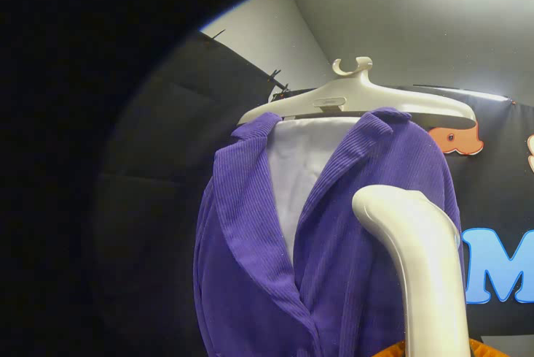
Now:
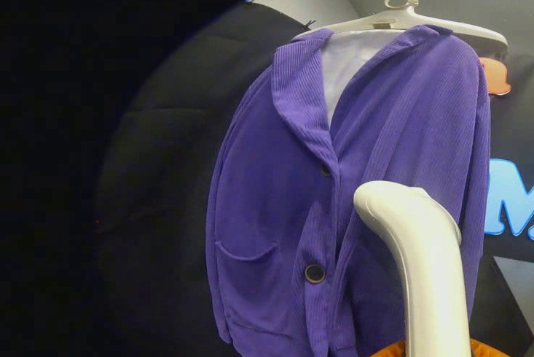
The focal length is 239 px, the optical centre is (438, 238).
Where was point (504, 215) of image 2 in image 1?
[489, 284]
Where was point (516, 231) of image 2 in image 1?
[503, 297]
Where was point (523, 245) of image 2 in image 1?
[511, 310]
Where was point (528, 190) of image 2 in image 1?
[510, 256]
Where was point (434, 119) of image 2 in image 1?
hidden
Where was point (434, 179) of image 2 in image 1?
hidden
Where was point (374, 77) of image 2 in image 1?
[327, 205]
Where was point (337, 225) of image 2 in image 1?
out of view
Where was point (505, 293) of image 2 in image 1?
out of view
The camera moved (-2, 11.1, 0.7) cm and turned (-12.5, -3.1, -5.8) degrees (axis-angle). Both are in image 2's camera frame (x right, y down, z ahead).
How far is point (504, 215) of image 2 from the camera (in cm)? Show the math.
Same point in image 1: (489, 284)
Lens distortion: too large to triangulate
Depth by eye ≈ 82.0 cm
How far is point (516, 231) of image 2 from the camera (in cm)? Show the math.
Same point in image 1: (503, 297)
Lens distortion: too large to triangulate
Depth by eye ≈ 83.0 cm
